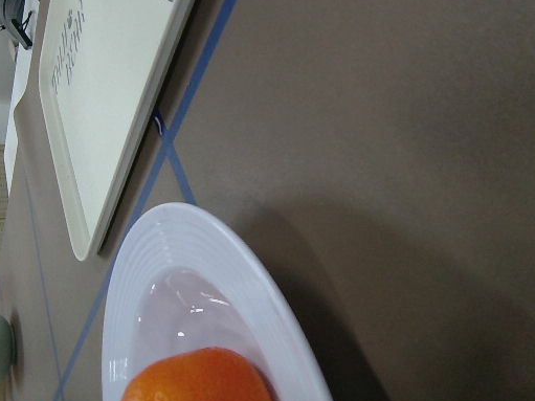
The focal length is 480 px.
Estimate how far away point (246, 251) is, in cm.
16.1
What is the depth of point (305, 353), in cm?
13.6
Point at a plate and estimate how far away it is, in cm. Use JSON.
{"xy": [190, 290], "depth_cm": 22.8}
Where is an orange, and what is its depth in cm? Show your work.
Position in the image: (208, 390)
Opposite edges: (126, 390), (267, 390)
Apparent size = 267 - 126 = 141 px
Physical size: about 5.7 cm
Distance = focal length * physical size / apparent size = 480 * 5.7 / 141 = 19.4 cm
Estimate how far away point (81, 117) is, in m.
0.449
